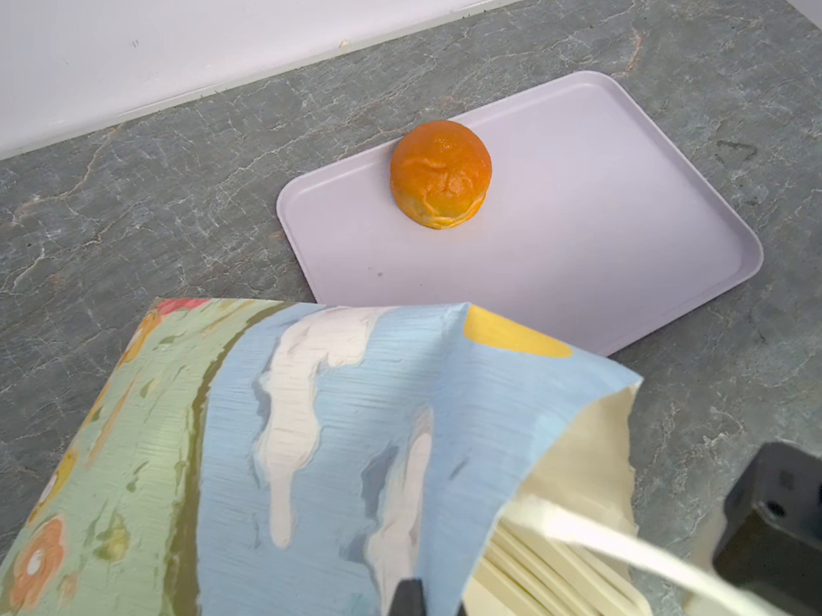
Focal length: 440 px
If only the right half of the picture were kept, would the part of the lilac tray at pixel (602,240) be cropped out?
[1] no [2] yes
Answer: 1
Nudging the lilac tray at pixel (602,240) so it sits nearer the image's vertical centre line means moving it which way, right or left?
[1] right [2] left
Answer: 2
